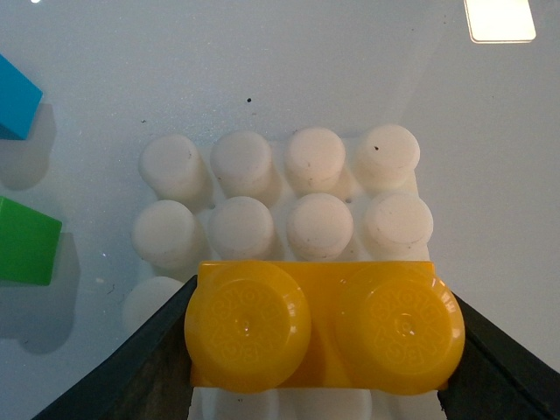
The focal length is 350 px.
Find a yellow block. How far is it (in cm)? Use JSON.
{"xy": [368, 325], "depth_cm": 6.9}
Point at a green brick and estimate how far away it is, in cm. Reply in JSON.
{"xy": [30, 234], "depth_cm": 14.6}
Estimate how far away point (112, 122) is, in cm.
18.9
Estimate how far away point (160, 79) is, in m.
0.20
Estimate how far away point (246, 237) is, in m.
0.14
